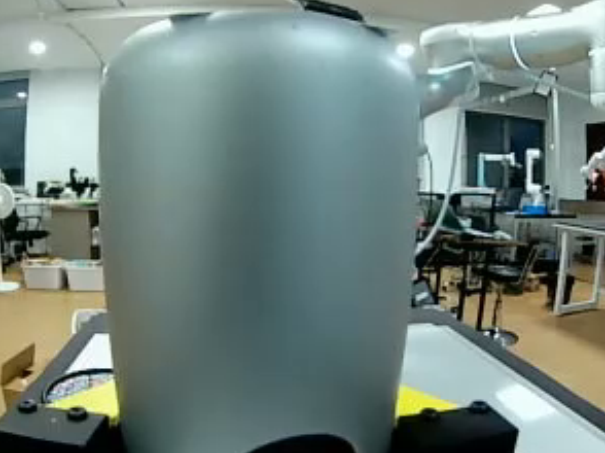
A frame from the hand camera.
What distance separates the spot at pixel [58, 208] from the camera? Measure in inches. About 147.0 inches.
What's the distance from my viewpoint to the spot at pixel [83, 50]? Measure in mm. About 4245 millimetres.
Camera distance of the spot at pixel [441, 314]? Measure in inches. About 31.6 inches.
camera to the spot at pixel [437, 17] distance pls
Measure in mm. About 3807 millimetres.
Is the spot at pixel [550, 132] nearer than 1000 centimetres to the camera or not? Yes.
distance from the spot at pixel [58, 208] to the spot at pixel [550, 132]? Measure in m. About 5.971 metres.
